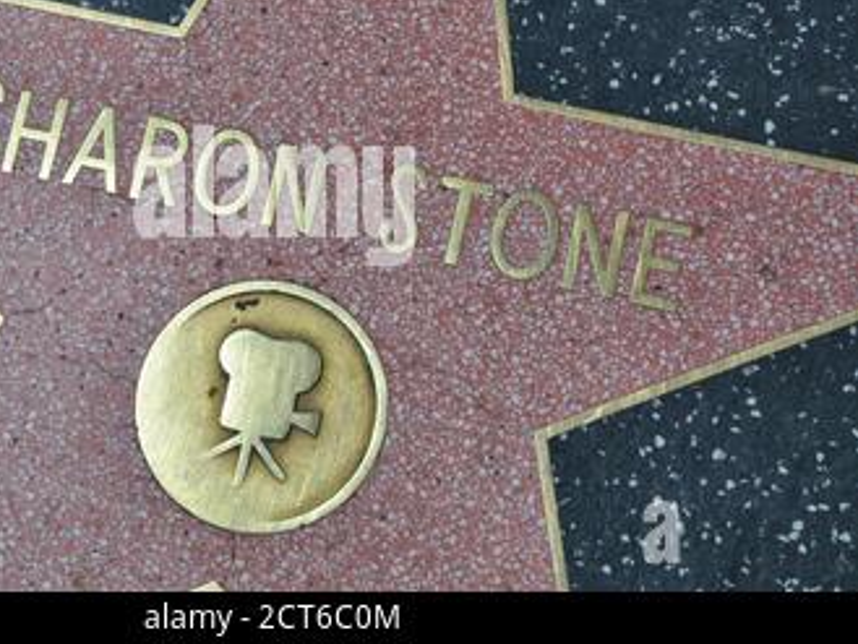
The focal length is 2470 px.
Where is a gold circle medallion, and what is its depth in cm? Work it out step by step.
Location: (262, 408)
Opposite edges: (176, 499), (348, 314)
Size in pixels = √((348 − 176)² + (499 − 314)²) = 253 px
Actual size ≈ 14.5 cm
Depth = focal length × actual size / size in pixels = 2470 × 14.5 / 253 = 141.6 cm
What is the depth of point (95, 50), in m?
1.436
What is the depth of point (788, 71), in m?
1.432
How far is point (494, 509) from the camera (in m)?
1.412
